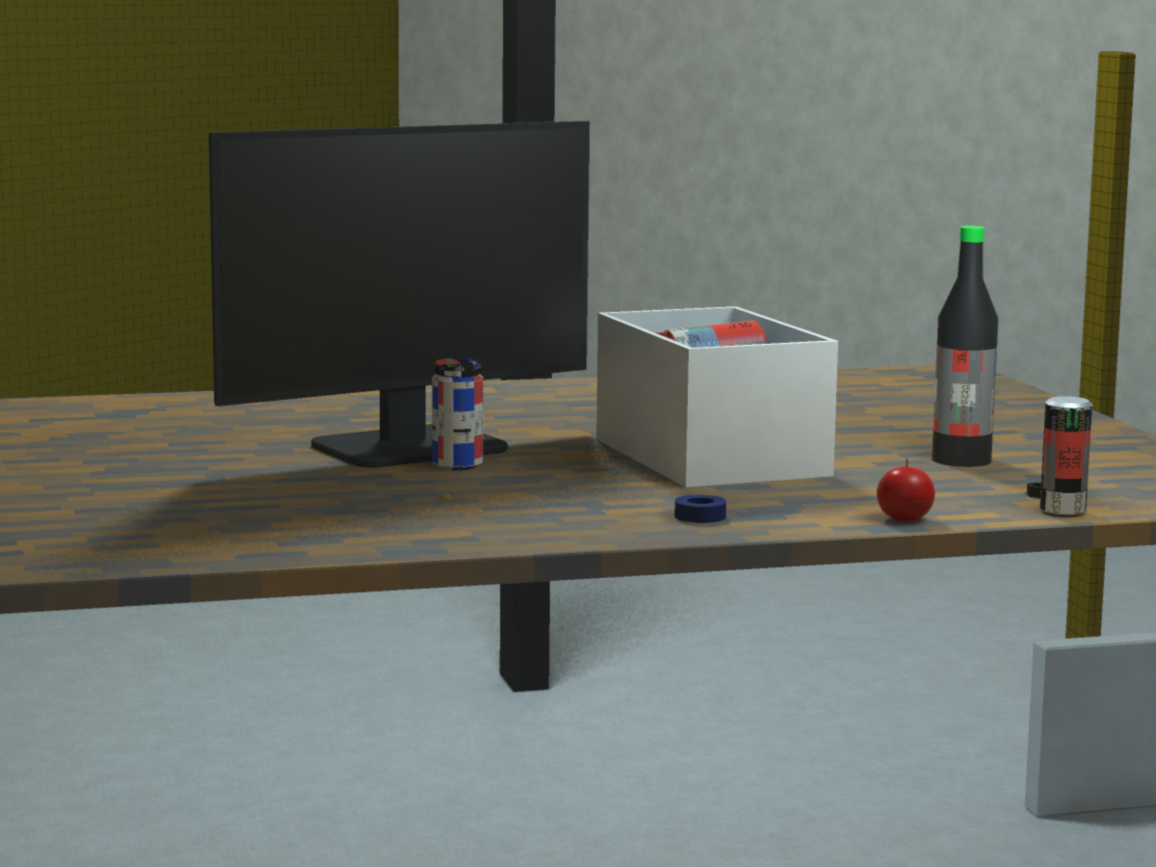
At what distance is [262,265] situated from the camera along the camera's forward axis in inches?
110.74

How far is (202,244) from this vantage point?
273.15 inches

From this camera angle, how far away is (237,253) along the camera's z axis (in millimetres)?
2792

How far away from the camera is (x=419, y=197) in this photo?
291.3 centimetres

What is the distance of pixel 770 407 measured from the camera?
109.92 inches

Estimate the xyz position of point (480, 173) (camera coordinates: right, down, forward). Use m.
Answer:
(-0.126, -0.336, 2.955)

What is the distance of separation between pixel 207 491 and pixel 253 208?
13.98 inches

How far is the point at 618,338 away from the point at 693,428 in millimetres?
237

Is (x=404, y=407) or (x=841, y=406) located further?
(x=841, y=406)

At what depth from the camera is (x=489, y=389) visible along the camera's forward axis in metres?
3.390

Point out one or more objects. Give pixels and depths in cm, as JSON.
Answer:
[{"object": "bottle", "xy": [965, 363], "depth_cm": 287.7}]

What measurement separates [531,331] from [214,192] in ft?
1.620

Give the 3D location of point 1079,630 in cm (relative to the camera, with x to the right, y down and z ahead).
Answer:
(105.3, 41.4, 479.5)

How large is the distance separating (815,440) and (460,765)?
1623 mm

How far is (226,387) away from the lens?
2.816 metres

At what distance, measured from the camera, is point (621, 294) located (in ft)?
23.535

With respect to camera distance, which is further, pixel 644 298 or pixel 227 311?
pixel 644 298

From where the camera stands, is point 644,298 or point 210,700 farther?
point 644,298
